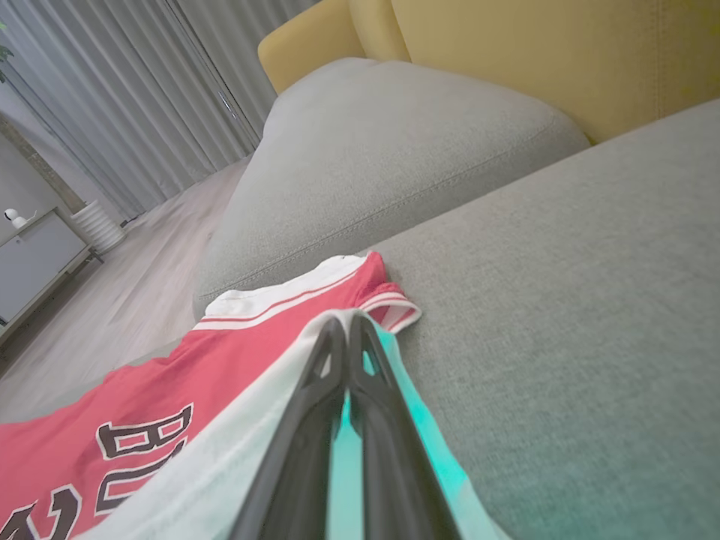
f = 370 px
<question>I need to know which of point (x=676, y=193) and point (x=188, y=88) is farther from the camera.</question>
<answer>My answer is point (x=188, y=88).</answer>
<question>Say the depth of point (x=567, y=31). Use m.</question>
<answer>Close to 0.431 meters.</answer>
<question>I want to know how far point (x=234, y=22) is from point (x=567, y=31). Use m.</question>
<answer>Best guess: 3.255 meters.</answer>
